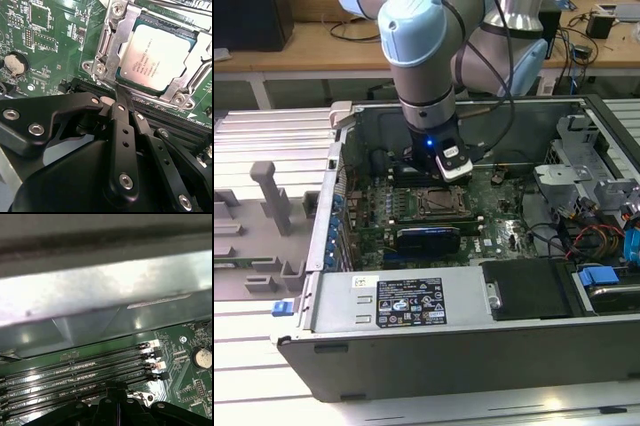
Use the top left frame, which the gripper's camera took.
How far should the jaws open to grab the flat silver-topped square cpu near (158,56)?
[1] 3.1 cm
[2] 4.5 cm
2

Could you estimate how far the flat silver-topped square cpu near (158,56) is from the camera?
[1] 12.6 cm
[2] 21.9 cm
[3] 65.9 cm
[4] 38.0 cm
1

